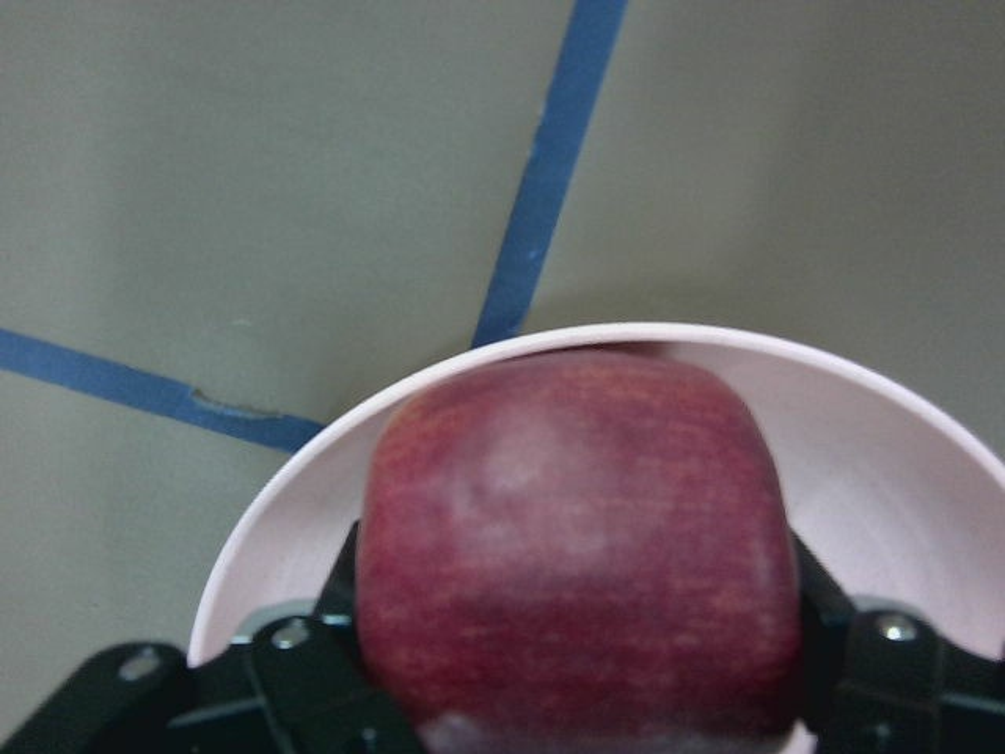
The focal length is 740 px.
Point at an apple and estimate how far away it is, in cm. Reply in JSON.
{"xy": [577, 585], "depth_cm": 11.1}
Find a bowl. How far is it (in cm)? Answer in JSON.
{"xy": [895, 494], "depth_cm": 15.7}
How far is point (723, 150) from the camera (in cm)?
15.0
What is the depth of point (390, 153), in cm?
15.3
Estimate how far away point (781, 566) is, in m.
0.12
